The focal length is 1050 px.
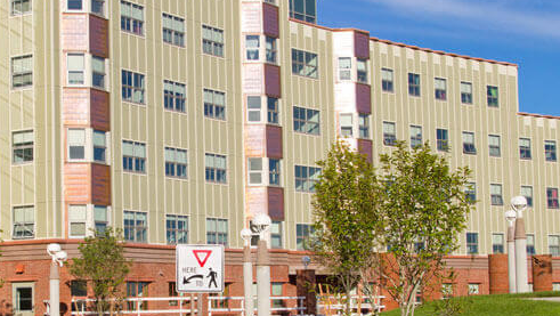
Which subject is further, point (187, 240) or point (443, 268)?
point (187, 240)

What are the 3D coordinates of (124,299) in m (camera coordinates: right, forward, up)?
(-6.32, 42.30, -5.77)

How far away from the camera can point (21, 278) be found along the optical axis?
44061 millimetres

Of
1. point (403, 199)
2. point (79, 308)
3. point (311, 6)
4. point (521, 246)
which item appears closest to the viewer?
point (403, 199)

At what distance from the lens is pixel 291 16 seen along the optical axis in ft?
194

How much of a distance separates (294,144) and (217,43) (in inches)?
279

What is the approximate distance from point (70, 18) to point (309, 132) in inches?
657

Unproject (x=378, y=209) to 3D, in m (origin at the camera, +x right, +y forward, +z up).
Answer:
(1.66, 18.02, -0.87)

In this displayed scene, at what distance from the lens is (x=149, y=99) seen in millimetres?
48539

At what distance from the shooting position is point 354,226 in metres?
18.0

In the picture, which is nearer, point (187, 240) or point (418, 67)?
point (187, 240)

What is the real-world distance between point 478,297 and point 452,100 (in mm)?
42135

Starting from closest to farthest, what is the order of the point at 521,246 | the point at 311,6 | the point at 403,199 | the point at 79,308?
1. the point at 403,199
2. the point at 521,246
3. the point at 79,308
4. the point at 311,6

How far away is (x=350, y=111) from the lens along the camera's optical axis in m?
59.4

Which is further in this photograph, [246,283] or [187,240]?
[187,240]

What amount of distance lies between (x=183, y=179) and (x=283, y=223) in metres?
7.07

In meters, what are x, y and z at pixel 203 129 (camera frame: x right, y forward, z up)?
(-3.76, 51.34, 1.40)

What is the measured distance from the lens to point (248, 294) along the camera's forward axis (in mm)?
38814

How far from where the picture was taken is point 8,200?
45430mm

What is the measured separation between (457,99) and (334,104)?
1195cm

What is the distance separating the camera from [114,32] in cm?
4689

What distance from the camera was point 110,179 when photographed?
45501 mm

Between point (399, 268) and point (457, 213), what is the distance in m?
1.66
